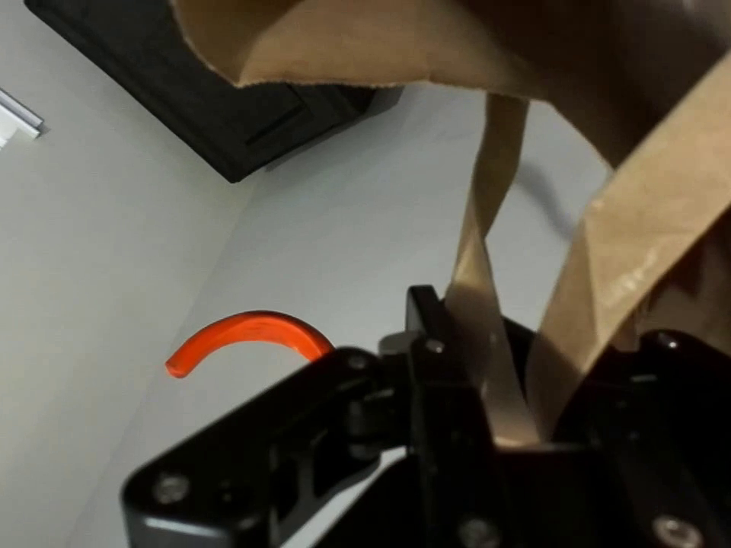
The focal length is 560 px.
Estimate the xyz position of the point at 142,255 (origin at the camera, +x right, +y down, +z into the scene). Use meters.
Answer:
(-0.577, -0.048, 1.424)

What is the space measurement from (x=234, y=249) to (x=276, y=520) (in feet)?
4.84

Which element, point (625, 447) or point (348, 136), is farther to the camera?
point (348, 136)

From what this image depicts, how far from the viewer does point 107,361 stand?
1300 mm

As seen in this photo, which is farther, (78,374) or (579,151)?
(78,374)

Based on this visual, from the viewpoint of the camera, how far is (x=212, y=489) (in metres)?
0.09

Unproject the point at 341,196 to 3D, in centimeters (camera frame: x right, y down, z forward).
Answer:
(-5.5, -17.5, 125.8)

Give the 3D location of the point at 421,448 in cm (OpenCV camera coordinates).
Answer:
(0.9, 2.8, 8.9)

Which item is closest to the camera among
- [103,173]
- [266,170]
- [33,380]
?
[33,380]

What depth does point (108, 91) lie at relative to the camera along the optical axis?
1.44m

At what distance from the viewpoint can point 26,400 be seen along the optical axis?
1.17 meters

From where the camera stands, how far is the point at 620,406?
102 mm

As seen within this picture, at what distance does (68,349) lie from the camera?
125.1 cm

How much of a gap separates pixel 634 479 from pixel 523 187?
0.80 meters

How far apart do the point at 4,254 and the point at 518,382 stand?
4.524 feet

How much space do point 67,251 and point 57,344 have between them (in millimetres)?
222

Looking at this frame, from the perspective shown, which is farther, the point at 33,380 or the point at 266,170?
the point at 266,170

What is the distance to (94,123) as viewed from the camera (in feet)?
4.59

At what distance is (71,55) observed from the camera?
138.1 cm

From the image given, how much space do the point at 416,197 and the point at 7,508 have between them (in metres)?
1.02

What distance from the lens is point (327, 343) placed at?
0.31 m

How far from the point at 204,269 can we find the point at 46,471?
618 millimetres

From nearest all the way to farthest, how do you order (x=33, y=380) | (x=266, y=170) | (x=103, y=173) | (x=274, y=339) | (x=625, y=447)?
(x=625, y=447) < (x=274, y=339) < (x=33, y=380) < (x=103, y=173) < (x=266, y=170)
